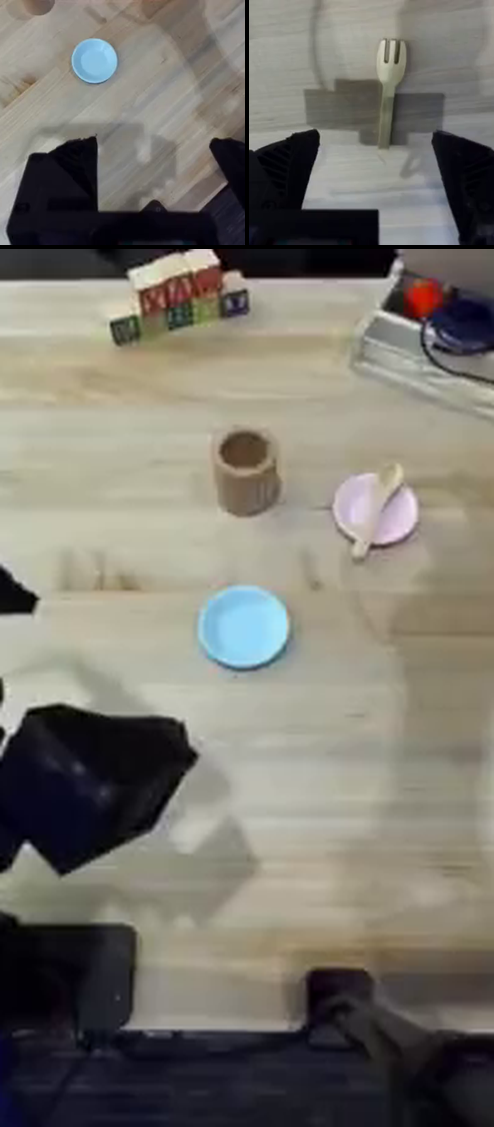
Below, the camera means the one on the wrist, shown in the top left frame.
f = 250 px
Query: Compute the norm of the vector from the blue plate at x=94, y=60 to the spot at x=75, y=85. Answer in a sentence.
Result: The real-world distance between the blue plate at x=94, y=60 and the spot at x=75, y=85 is approximately 5.5 cm.
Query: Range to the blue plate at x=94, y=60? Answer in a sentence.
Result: From the lens, the blue plate at x=94, y=60 is about 43.3 cm away.
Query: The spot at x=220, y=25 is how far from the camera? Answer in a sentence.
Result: The camera sees the spot at x=220, y=25 at a depth of 48.2 cm.
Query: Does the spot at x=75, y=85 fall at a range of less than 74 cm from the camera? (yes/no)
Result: Yes.
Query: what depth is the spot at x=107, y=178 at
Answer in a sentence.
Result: The depth of the spot at x=107, y=178 is 42.6 cm.
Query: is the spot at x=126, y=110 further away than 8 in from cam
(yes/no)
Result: Yes.
